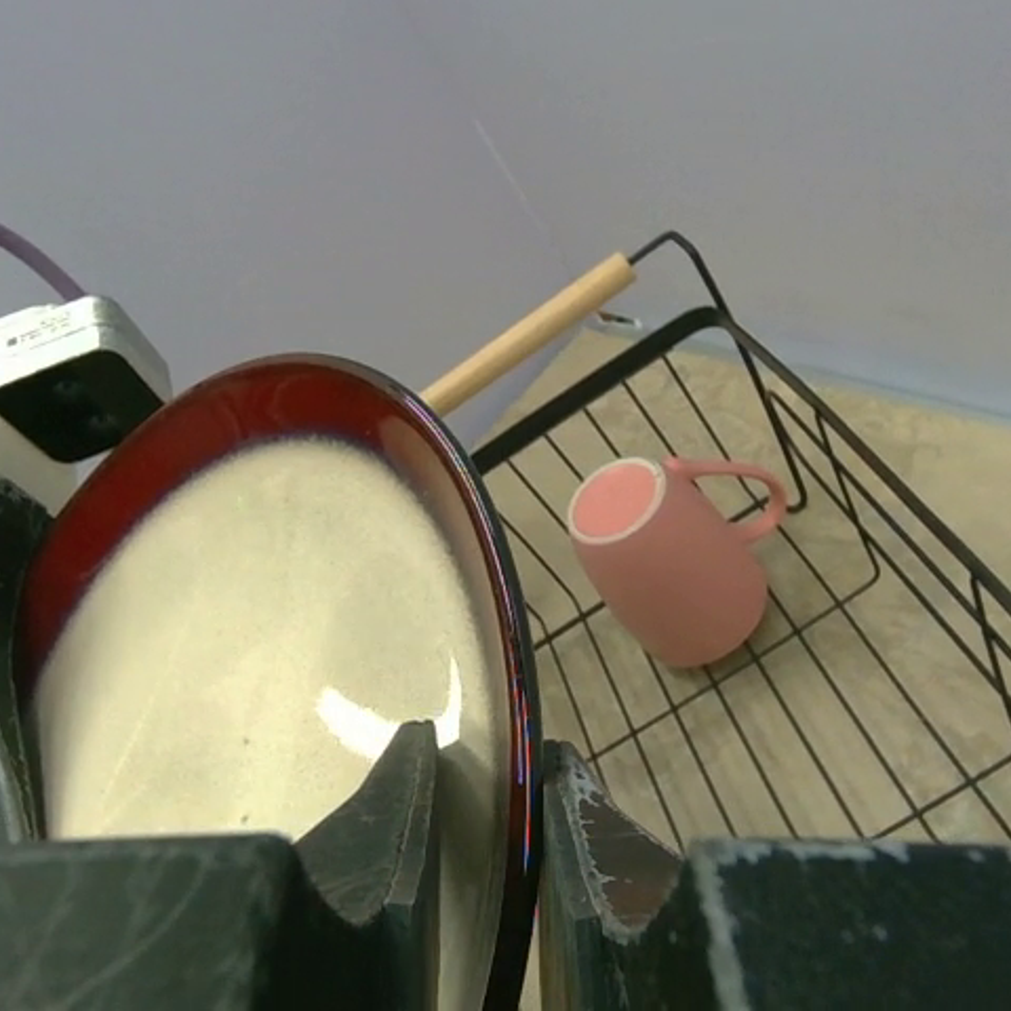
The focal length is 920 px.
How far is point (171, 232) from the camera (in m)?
0.659
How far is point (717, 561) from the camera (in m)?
0.474
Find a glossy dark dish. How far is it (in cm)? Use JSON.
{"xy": [291, 394], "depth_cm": 19.7}
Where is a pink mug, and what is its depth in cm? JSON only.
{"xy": [668, 563], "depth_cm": 46.1}
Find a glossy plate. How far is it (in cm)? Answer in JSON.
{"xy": [205, 725], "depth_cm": 19.3}
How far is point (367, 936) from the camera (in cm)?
4.2
